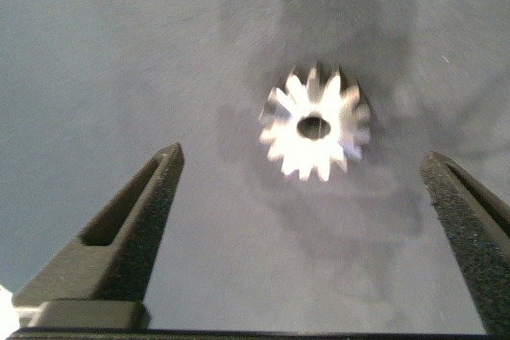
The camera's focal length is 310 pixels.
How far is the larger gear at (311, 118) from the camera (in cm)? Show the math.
Physical size: about 4.6 cm
Edge pixels: (290, 73), (332, 162)
Size in pixels = sqrt((332 - 290)^2 + (162 - 73)^2) = 98 px
Distance from the camera = focal length * physical size / size in pixels = 310 * 4.6 / 98 = 14.6 cm
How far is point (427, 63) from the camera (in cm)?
15.2
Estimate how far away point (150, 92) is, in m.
0.18
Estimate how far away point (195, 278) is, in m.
0.26
